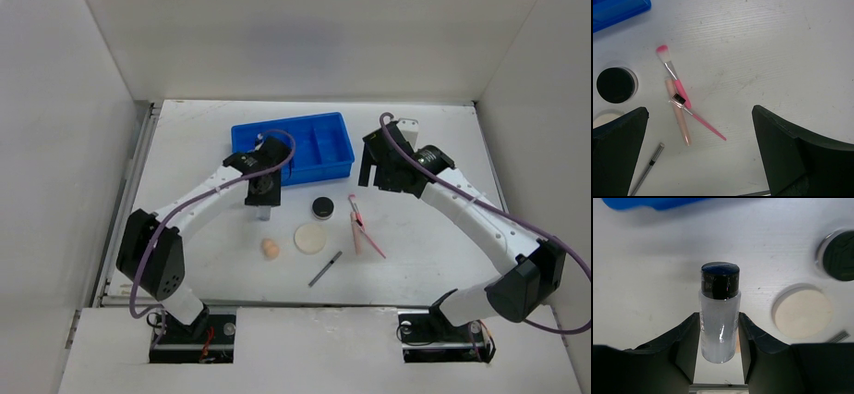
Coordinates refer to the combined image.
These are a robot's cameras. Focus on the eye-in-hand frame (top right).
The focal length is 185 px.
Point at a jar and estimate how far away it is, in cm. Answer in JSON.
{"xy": [616, 85], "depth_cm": 30.5}
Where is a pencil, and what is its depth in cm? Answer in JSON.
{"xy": [646, 171], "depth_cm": 35.5}
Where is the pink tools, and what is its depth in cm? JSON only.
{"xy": [678, 89], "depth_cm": 33.0}
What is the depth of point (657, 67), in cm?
32.9
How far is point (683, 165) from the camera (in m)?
0.360
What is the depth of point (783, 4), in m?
0.319
